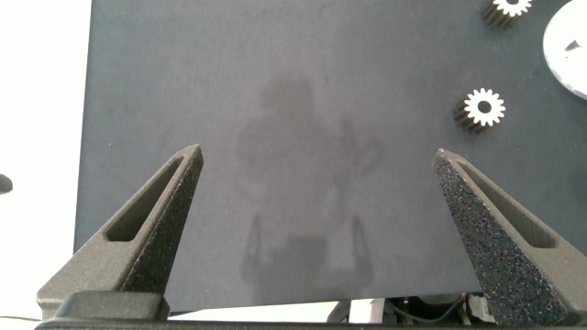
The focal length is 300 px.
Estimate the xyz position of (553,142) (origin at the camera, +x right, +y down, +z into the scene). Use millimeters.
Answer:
(290, -25, 328)

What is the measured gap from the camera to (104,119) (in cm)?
35.0

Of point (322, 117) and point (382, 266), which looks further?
point (322, 117)

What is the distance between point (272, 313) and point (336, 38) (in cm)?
32.0

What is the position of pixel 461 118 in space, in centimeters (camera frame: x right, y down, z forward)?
(18.8, -5.1, 33.0)

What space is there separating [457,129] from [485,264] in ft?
0.930

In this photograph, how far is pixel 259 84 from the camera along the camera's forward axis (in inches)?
13.91

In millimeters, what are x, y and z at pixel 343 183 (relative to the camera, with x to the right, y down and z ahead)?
(55, 21, 328)

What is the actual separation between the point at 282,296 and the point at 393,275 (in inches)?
4.60

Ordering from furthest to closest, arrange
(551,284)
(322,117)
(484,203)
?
(322,117)
(484,203)
(551,284)

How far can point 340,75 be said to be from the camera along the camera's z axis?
0.352 m

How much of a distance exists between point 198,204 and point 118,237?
25.6 centimetres

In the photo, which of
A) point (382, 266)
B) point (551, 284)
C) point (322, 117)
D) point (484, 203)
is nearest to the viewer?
point (551, 284)

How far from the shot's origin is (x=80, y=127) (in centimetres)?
34.9

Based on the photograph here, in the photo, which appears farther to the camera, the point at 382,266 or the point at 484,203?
the point at 382,266

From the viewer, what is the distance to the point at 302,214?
1.063ft

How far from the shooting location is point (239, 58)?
361 mm

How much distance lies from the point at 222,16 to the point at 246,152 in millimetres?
179

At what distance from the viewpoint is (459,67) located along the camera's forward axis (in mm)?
349

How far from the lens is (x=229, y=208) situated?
1.074ft

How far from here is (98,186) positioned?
33.5cm

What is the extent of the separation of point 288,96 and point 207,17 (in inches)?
5.83

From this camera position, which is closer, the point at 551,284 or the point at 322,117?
the point at 551,284
